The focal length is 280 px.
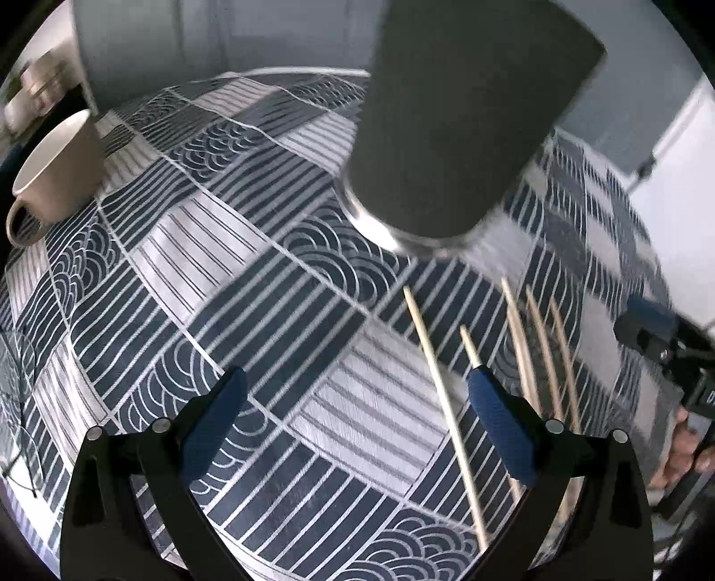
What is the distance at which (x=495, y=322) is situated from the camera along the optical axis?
0.163 m

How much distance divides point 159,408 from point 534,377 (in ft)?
0.735

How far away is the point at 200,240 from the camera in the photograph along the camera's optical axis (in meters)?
0.152

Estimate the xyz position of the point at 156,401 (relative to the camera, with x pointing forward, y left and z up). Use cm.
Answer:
(10.9, 10.7, -5.9)

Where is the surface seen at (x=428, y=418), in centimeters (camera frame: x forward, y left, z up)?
(13.2, -3.8, -6.8)

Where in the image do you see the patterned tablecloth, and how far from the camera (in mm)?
(215, 250), 151 mm

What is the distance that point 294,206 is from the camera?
17.3 cm

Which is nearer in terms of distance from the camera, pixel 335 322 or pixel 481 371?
pixel 481 371

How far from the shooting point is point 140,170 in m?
0.167

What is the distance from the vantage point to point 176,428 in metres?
0.061

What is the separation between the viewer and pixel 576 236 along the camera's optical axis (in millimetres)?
225

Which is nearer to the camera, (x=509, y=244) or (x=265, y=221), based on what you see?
(x=265, y=221)

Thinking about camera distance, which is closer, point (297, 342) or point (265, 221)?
point (297, 342)

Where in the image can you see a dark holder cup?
(452, 112)

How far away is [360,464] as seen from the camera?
0.118m

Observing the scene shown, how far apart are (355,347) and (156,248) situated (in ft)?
0.466

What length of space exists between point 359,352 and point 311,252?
0.065 m

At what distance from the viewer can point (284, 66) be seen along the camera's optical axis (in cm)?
25.7

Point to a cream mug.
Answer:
(58,170)

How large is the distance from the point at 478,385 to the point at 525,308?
0.106 metres
